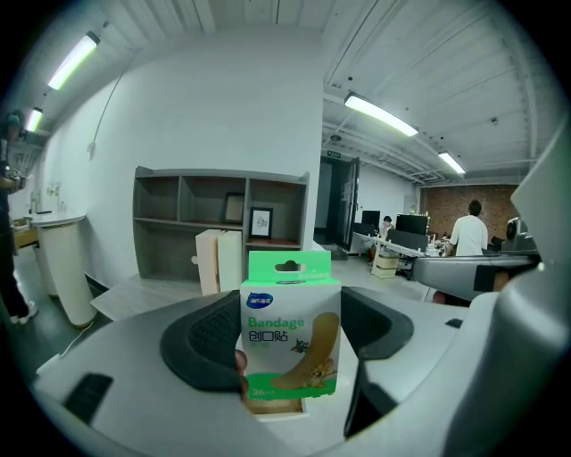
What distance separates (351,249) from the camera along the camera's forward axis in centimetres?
367.3

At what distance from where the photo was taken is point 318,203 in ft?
13.37

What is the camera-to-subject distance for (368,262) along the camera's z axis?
10.691ft

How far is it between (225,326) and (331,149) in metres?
3.46

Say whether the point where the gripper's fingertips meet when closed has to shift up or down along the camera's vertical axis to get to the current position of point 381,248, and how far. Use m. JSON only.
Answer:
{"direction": "down", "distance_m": 0.412}

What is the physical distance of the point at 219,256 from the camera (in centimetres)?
42.4

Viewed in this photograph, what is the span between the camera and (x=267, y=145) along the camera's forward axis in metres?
0.63

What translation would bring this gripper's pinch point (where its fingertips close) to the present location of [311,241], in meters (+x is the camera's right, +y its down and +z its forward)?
(0.133, 0.031, 0.626)

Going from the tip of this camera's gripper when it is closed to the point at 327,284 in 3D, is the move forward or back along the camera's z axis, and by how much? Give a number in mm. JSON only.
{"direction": "back", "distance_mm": 23}

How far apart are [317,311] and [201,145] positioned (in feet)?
2.74

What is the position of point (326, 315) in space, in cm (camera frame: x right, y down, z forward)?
(2.8, 6.1, 8.0)

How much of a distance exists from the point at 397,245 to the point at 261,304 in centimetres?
276.1

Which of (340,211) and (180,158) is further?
(340,211)

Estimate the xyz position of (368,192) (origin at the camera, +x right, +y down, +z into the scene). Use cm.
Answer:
(236.3, -98.2, 350.9)

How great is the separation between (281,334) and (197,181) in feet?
2.38

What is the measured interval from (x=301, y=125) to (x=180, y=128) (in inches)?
26.64

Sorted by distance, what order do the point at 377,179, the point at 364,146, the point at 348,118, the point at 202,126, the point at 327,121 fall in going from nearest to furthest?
the point at 202,126
the point at 348,118
the point at 327,121
the point at 364,146
the point at 377,179

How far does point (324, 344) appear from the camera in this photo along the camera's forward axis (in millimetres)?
78

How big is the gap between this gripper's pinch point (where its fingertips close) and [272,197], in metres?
0.60

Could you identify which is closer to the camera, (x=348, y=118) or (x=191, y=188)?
(x=191, y=188)

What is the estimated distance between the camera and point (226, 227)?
553 mm

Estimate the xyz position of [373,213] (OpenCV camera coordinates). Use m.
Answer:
(2.060, -0.296, 2.875)

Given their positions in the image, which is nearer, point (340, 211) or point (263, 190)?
point (263, 190)

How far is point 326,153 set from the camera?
9.433ft

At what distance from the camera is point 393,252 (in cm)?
242.2

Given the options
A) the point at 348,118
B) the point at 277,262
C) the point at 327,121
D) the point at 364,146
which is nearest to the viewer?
the point at 277,262

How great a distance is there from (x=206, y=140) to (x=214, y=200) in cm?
32.7
